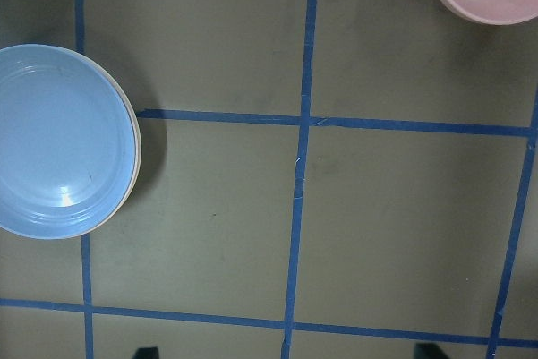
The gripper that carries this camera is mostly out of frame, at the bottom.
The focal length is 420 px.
**how do i move the hand so it points straight at the blue plate @ [53, 138], left/right and up/down
[1] left: 24 centimeters; down: 10 centimeters
[2] right: 24 centimeters; down: 10 centimeters
[3] left: 24 centimeters; up: 10 centimeters
[4] right: 24 centimeters; up: 10 centimeters**
[3]

**Please estimate how far the blue plate @ [53, 138] lies ahead of the gripper tips along its pointing axis.
[1] 136 centimeters
[2] 283 centimeters
[3] 32 centimeters
[4] 66 centimeters**
[3]

